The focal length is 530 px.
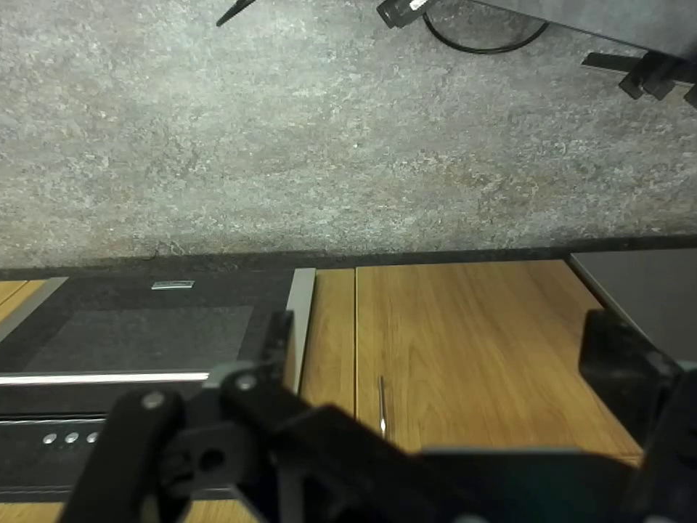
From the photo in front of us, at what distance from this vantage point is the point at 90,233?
1.345 meters

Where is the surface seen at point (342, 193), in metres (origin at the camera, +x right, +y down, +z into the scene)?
(-0.015, -0.162, 1.272)

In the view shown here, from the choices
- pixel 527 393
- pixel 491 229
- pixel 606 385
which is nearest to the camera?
pixel 606 385

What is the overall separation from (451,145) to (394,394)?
63.9 centimetres

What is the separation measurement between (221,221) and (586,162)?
0.864 metres

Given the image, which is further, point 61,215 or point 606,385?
point 61,215

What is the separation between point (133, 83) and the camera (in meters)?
1.179

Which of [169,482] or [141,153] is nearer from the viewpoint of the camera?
[169,482]

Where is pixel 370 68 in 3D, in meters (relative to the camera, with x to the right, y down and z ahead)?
(0.047, -0.414, 1.144)

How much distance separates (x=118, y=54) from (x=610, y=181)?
44.74 inches

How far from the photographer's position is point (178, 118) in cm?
121.0

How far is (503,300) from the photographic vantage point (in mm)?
1045

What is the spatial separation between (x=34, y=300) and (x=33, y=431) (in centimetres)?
44.5

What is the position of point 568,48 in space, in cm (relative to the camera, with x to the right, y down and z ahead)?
(45.1, -43.9, 111.2)

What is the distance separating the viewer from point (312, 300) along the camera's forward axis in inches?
43.10

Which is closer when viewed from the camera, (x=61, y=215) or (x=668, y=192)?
(x=668, y=192)

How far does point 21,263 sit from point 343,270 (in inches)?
34.34

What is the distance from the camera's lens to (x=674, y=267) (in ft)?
3.574

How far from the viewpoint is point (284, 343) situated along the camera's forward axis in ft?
0.448

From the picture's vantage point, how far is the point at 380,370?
0.856 metres

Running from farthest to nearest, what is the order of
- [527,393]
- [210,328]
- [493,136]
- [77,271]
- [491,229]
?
[77,271] > [491,229] > [493,136] > [210,328] > [527,393]

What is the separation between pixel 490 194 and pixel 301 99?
0.487 metres

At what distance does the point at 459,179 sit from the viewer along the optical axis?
1.244 meters
